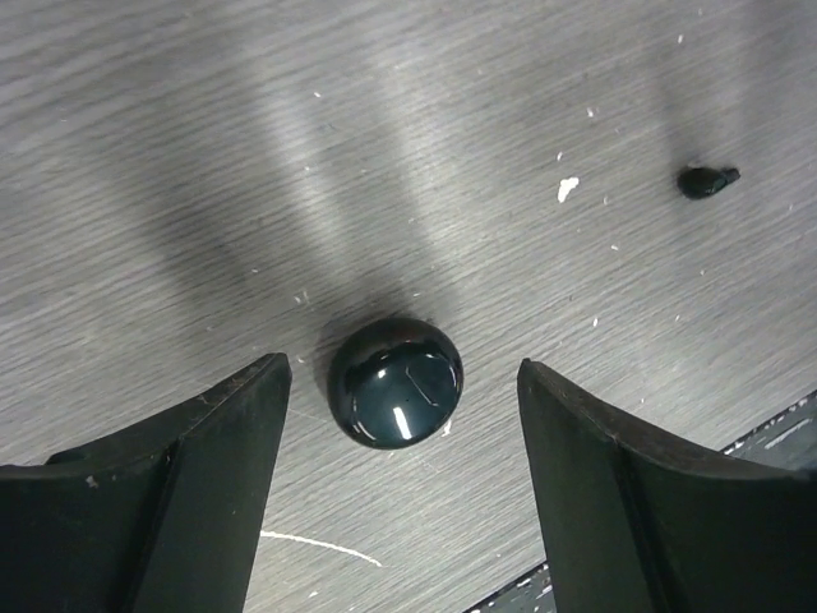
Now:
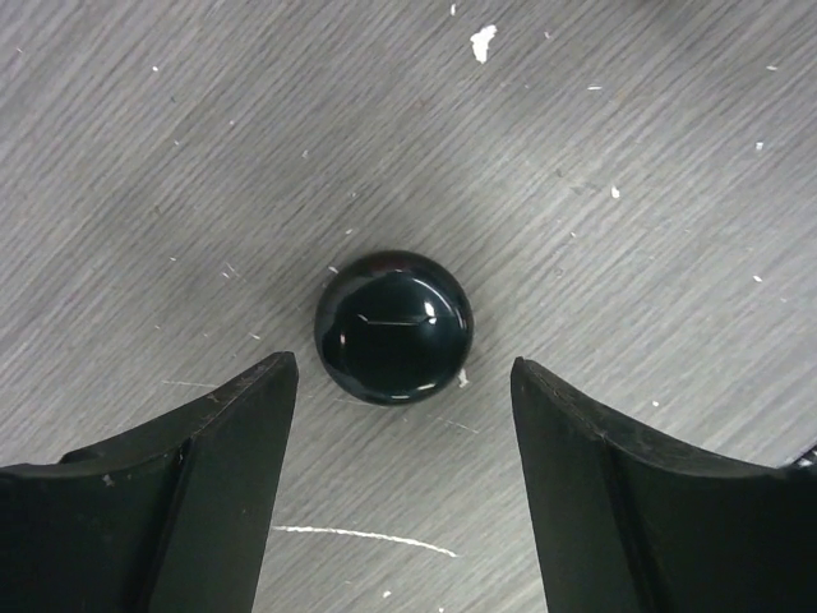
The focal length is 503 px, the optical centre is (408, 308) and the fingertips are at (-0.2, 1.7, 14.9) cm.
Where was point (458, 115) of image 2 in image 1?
[529, 234]
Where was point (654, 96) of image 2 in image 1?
[643, 265]
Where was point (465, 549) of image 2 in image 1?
[389, 562]
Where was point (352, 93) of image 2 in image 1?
[467, 187]
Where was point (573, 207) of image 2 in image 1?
[568, 324]
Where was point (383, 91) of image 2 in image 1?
[489, 195]
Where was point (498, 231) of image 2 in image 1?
[517, 327]
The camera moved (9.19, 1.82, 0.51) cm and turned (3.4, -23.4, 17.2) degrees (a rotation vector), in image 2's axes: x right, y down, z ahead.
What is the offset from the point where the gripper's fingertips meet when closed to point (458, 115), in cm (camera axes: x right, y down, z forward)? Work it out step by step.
Same point in image 1: (529, 234)
Lens distortion: small
Corrected for the turn = (529, 234) rotated by (-3.4, 23.4, -17.2) degrees = (748, 179)
Shift in x = 748 - 458 = 290 px
Pixels from centre = 748 - 408 = 340 px
Depth = (focal length * move right - pixels from centre * move ahead) / shift = (503 * 9.19 - 340 * 0.51) / 290 = (4622.57 - 173.4) / 290 = 4449.17 / 290 = 15.3 cm
Right of the camera = (x - centre x) * depth / focal length = (458 - 408) * 15.3 / 503 = 1.5 cm
Down from the camera = (y - centre y) * depth / focal length = (115 - 308) * 15.3 / 503 = -5.9 cm
From the fingertips = (right, down, depth) - fingertips = (1.5, -5.9, 15.3) - (-0.2, 1.7, 14.9) = (1.7, -7.6, 0.4) cm
Would the fingertips close on that exact spot? no
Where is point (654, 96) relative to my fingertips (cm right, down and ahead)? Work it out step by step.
Same point in image 1: (643, 265)
Lens distortion: small
Corrected for the turn = (643, 265) rotated by (-3.4, 23.4, -17.2) degrees = (936, 157)
Shift in x = 936 - 654 = 282 px
Pixels from centre = 936 - 408 = 528 px
Depth = (focal length * move right - pixels from centre * move ahead) / shift = (503 * 9.19 - 528 * 0.51) / 282 = (4622.57 - 269.28) / 282 = 4353.29 / 282 = 15.4 cm
Right of the camera = (x - centre x) * depth / focal length = (654 - 408) * 15.4 / 503 = 7.5 cm
Down from the camera = (y - centre y) * depth / focal length = (96 - 308) * 15.4 / 503 = -6.5 cm
From the fingertips = (right, down, depth) - fingertips = (7.5, -6.5, 15.4) - (-0.2, 1.7, 14.9) = (7.7, -8.2, 0.5) cm
Would the fingertips close on that exact spot? no
